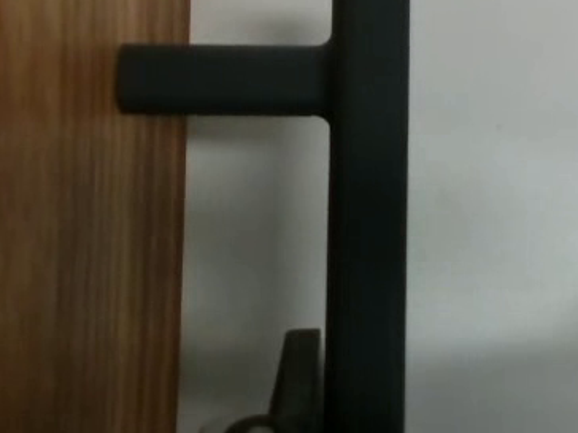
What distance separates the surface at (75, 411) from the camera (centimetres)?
It's about 18 centimetres away.

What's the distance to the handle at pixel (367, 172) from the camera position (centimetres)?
I'd say 18 centimetres.

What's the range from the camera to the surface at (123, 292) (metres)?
The camera is 0.20 metres from the surface at (123, 292).

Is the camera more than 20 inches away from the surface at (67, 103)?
No

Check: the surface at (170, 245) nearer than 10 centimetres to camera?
No

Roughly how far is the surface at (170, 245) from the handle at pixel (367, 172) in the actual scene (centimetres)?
It comes to 7 centimetres.

